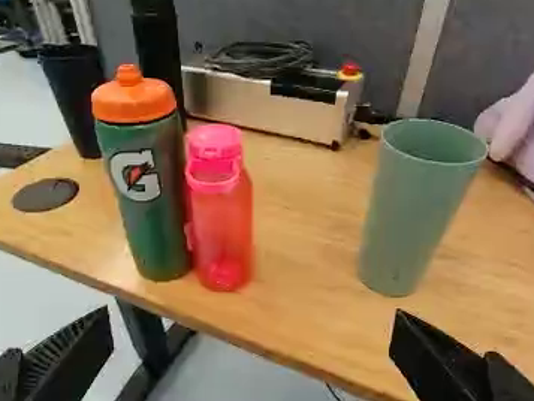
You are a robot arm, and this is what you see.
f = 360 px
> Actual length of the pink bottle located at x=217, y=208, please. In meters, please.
0.17 meters
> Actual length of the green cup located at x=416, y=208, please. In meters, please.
0.17 meters
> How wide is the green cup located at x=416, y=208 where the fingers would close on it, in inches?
3 inches
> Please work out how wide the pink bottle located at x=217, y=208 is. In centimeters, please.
6 centimeters
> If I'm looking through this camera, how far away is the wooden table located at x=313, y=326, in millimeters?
344 millimeters
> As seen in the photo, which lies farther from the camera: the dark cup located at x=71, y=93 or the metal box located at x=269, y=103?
the metal box
